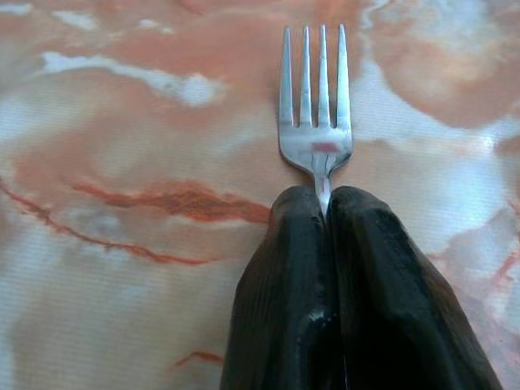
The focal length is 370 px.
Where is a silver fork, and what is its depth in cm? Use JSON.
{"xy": [314, 137], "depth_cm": 13.0}
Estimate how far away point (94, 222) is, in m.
0.106
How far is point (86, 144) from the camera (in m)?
0.121
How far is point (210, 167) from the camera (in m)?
0.116
